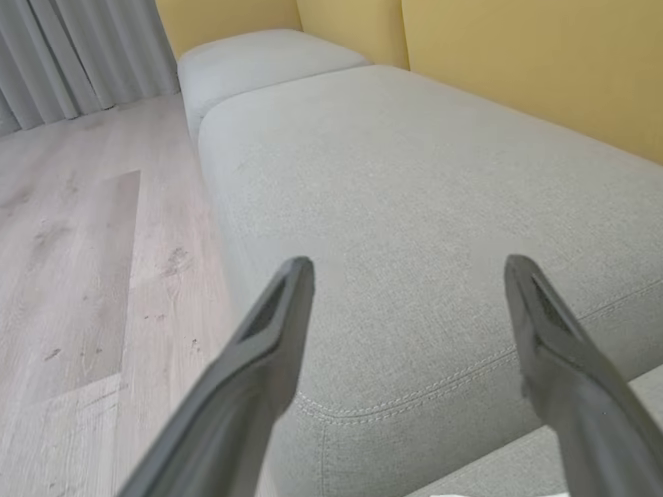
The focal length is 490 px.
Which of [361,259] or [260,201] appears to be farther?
[260,201]

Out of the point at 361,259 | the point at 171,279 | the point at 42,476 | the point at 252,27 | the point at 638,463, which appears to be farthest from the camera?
the point at 252,27

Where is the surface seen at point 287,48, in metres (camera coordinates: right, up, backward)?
(-0.150, 0.694, -1.709)

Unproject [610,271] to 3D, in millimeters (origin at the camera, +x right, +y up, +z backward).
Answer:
(259, -22, -422)

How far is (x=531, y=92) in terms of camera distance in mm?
845

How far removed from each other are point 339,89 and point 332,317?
29.85 inches

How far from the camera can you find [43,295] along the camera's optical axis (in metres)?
1.337

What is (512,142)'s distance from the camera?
66.4 cm

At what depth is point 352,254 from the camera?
51.6 centimetres

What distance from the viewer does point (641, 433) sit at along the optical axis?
0.059 m

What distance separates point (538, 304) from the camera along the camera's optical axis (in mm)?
86

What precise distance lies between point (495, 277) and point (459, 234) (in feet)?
0.240

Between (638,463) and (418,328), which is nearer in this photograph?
(638,463)

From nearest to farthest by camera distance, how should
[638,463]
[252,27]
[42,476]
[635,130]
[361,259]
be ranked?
[638,463], [361,259], [635,130], [42,476], [252,27]

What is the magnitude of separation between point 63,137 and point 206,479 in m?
3.092

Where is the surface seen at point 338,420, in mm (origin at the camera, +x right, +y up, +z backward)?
(6, -133, -385)

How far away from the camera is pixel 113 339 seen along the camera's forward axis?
3.636 feet

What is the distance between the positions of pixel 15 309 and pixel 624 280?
137.2cm

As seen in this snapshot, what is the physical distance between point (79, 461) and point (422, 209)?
0.703 m

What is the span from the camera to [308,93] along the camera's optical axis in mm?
1095

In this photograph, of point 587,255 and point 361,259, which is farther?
point 361,259

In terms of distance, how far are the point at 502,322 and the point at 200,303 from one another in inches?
34.02

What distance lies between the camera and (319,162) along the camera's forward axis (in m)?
0.736
